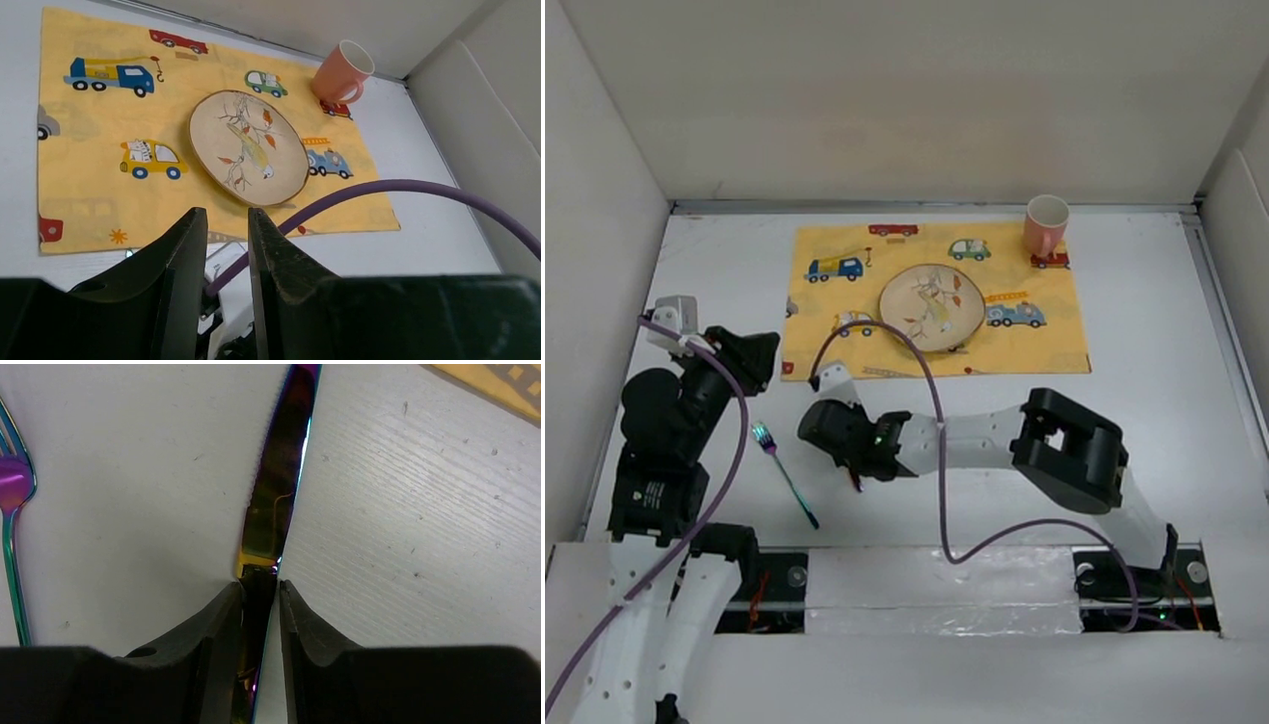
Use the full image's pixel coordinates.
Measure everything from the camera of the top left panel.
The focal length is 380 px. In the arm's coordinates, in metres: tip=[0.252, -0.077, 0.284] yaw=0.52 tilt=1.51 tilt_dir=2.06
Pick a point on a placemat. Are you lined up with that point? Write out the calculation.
Placemat: at (94, 130)
Spot straight below the gripper: (99, 341)
Offset right in the picture ≈ -0.056 m
Offset up in the picture ≈ 0.236 m
Picture right, in the arm's axes = (cos(yaw), sin(yaw)) = (cos(0.52), sin(0.52)) = (0.868, 0.497)
Picture up, in the arm's axes = (-sin(yaw), cos(yaw)) = (-0.497, 0.868)
Move = offset right × picture right + offset up × picture up = -0.056 × (0.868, 0.497) + 0.236 × (-0.497, 0.868) = (-0.166, 0.177) m
Target = tip + move = (0.252, -0.077) + (-0.166, 0.177) = (0.086, 0.100) m
Distance to move = √((-0.166)² + 0.177²) = 0.243 m
Lined up (within 0.02 m)? 0.243 ≥ 0.02, so no
